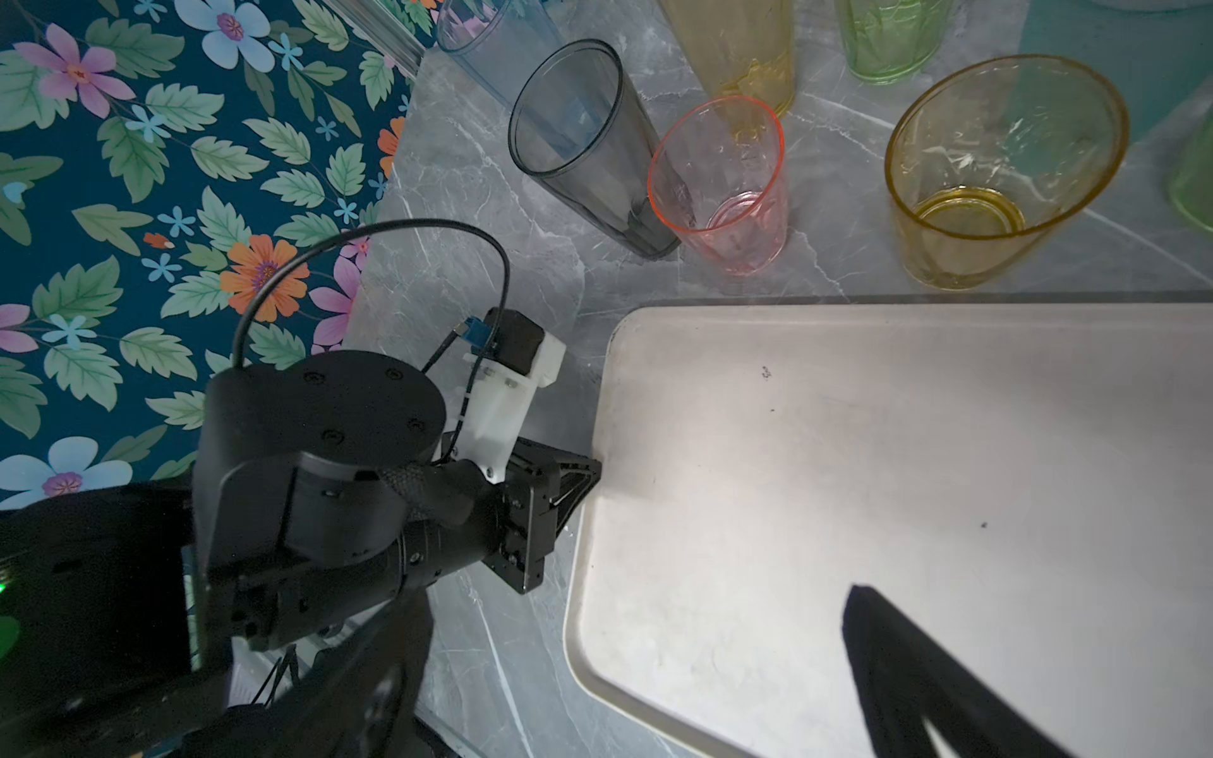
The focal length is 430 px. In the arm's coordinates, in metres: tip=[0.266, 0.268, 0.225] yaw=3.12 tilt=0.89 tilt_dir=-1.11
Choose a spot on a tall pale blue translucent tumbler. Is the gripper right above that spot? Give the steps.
Tall pale blue translucent tumbler: pixel (499, 38)
Going straight down, the gripper lands at: (794, 537)
Gap right in the picture ≈ -0.149 m
Gap up in the picture ≈ 0.332 m
Picture right, in the arm's axes = (cos(yaw), sin(yaw)) = (cos(3.12), sin(3.12)) = (-1.000, 0.022)
Picture up, in the arm's axes = (-sin(yaw), cos(yaw)) = (-0.022, -1.000)
Move = gap right × picture right + gap up × picture up = -0.149 × (-1.000, 0.022) + 0.332 × (-0.022, -1.000) = (0.142, -0.335) m
New position = tip + move = (0.266, 0.268) + (0.142, -0.335) = (0.408, -0.067) m
Distance to move = √(0.142² + (-0.335)²) = 0.364 m
Lined up (within 0.02 m)? 0.364 ≥ 0.02, so no
